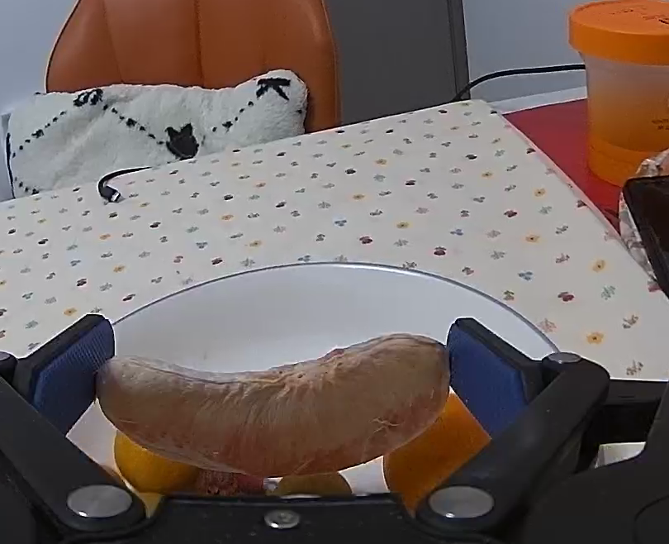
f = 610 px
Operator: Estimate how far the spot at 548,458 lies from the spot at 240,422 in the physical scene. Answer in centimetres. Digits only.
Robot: 6.4
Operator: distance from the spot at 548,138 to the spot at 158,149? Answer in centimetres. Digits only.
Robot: 54.5
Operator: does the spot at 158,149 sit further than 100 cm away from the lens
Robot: No
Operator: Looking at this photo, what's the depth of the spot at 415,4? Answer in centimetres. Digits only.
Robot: 163.2
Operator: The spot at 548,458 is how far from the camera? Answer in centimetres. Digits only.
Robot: 7.1
